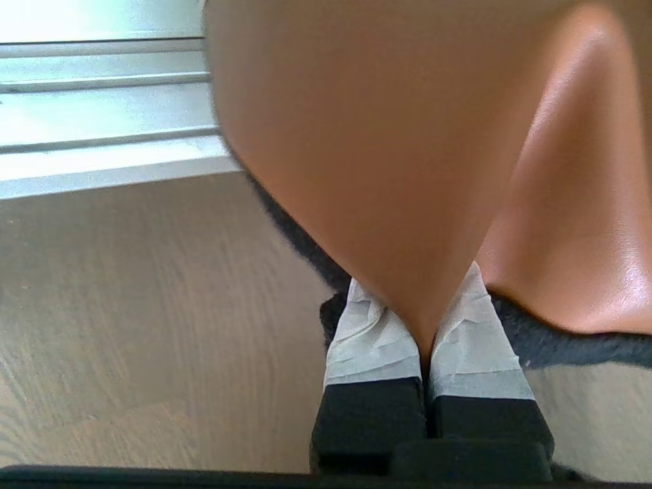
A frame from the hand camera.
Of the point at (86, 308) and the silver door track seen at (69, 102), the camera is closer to the silver door track seen at (69, 102).
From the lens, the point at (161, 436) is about 467 millimetres away.
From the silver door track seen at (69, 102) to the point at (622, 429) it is 820 millimetres.
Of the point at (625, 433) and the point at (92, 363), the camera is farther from the point at (625, 433).
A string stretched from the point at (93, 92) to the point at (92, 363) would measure 248 millimetres.
